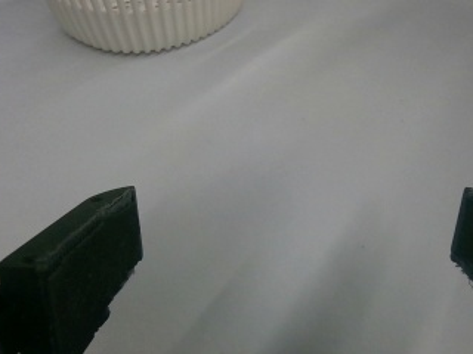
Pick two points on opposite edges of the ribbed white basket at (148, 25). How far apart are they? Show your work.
True size ≈ 11.3 cm
Edge pixels: (61, 27), (222, 27)
Apparent size = 222 - 61 = 161 px
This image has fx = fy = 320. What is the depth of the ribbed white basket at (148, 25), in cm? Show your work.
Depth = focal length × true size / apparent size = 320 × 11.3 / 161 = 22.5 cm
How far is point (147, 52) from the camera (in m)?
0.222
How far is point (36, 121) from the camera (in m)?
0.184
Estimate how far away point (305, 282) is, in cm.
13.5
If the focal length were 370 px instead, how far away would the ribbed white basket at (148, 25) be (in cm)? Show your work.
Depth = focal length × true size / apparent size = 370 × 11.3 / 161 = 26.0 cm
